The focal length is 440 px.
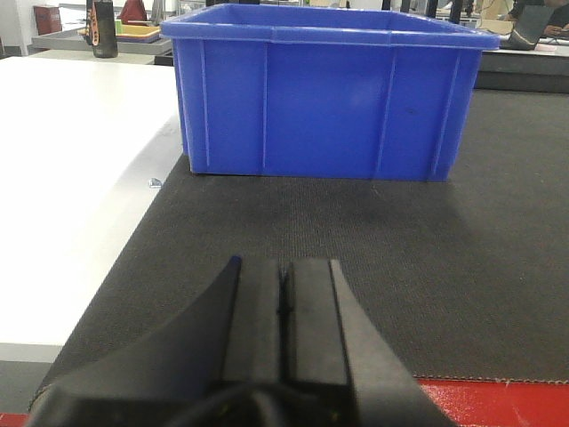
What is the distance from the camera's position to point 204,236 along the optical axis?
396 millimetres

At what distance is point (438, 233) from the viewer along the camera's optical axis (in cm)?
41.9

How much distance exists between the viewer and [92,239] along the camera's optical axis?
42.4 centimetres

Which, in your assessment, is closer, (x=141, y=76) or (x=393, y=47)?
(x=393, y=47)

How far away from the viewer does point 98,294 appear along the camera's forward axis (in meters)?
0.319

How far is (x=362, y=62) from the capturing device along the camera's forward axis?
458mm

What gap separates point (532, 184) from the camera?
21.28 inches

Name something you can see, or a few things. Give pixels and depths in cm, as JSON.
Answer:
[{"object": "white table", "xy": [72, 178], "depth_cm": 55.4}]

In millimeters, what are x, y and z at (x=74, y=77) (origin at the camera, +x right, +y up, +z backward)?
(-498, 288, -1101)

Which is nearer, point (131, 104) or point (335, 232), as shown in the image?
point (335, 232)

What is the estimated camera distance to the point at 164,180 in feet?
1.802

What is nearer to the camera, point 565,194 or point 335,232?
point 335,232

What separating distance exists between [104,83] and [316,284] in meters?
1.074

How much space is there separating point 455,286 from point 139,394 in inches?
12.87

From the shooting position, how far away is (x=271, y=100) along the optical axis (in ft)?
1.565

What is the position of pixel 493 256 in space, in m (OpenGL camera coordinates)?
(0.192, -0.055, -0.387)

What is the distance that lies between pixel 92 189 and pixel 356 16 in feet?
1.842

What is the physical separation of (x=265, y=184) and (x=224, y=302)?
0.409 meters
